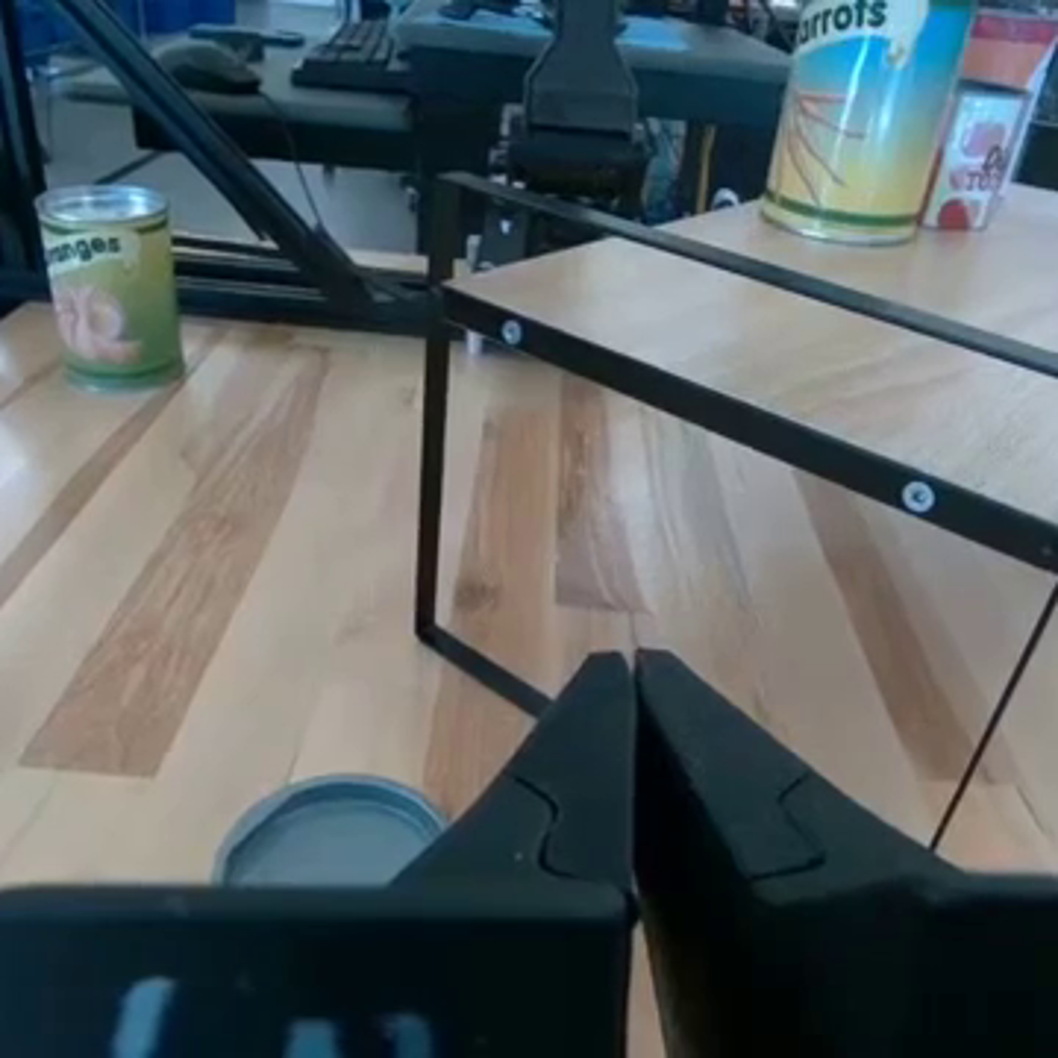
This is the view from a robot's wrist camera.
Along whichever side is longest, how long is the green can at pixel <101, 221>? Say it as you would aloud.

eleven centimetres

What's the distance to the yellow can at pixel <880, 45> from the camera position? Say it as you would aloud.

thirty-six centimetres

For this image, determine the depth of the green can at pixel <101, 221>. Say it as you would aloud.

fifty centimetres

how wide the green can at pixel <101, 221> is? Say it as you would aloud.

six centimetres

